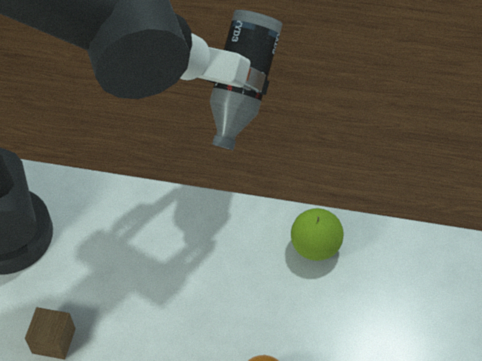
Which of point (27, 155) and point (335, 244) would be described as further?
point (27, 155)

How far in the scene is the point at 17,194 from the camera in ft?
4.236

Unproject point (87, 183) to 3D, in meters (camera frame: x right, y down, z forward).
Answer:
(-0.234, 0.005, 1.452)

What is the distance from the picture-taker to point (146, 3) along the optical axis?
0.987 metres

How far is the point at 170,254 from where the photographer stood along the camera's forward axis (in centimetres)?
137.5

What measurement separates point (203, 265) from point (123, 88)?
41.6 centimetres

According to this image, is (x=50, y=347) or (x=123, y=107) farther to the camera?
(x=123, y=107)

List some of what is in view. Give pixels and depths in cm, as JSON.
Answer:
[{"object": "bottle", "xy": [242, 101], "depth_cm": 126.0}]

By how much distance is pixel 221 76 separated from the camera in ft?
3.734

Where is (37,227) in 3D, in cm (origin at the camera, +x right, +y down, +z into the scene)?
(-29.3, 6.8, 136.7)

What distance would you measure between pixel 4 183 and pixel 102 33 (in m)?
0.369

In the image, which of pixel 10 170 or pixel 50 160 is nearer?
pixel 10 170

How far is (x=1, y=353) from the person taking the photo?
4.237 feet

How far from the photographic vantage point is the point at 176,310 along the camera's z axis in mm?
1322

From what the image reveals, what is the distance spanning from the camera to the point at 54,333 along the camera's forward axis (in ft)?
4.114

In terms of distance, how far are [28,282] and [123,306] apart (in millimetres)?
143

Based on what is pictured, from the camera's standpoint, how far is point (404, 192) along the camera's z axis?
86.40 inches

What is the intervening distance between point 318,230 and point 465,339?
0.246 m
